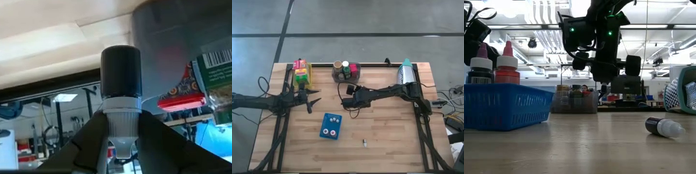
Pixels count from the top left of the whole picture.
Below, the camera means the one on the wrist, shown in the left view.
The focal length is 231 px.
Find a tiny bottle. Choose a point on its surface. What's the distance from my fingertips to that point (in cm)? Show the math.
Where the fingertips would meet: at (126, 123), depth ≈ 10.9 cm
Tiny bottle: at (121, 72), depth ≈ 9.9 cm
Ahead = object depth − fingertip depth = 9.9 − 10.9 = -1.0 cm
Right of the fingertips ≈ -0.3 cm
Down from the fingertips ≈ -2.3 cm
Distance = √(ahead² + right² + down²) = √((-1.0)² + (-0.3)² + (-2.3)²) = 2.5 cm
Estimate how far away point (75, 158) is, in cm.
6.2
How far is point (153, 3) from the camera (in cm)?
19.4
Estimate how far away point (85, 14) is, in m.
0.20
